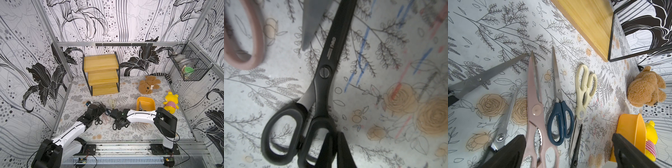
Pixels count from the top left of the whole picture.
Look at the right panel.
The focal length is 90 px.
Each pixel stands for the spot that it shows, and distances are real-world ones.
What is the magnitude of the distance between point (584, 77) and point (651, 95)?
0.36m

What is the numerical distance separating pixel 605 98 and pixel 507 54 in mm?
293

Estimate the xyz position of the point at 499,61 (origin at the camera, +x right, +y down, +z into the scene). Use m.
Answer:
(-0.080, -0.027, 0.132)

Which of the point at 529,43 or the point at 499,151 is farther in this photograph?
the point at 529,43

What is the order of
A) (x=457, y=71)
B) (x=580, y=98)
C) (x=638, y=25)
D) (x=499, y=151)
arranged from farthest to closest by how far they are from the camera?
(x=638, y=25)
(x=580, y=98)
(x=457, y=71)
(x=499, y=151)

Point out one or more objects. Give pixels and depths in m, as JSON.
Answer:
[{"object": "cream shears", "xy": [583, 93], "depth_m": 0.220}]

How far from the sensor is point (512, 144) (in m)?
0.08

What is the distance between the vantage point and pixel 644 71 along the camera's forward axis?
48.7 cm

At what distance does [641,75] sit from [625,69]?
0.356ft

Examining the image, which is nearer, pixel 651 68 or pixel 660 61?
pixel 660 61

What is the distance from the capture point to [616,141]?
0.270ft

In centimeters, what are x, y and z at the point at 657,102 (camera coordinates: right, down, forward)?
(40.8, 7.2, 36.7)

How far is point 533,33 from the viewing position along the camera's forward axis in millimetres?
163

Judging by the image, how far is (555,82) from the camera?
0.580 ft

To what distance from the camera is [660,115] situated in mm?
588

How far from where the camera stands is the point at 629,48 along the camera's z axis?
1.619 feet

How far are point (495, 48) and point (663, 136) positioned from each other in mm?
911

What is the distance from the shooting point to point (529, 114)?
0.14 meters
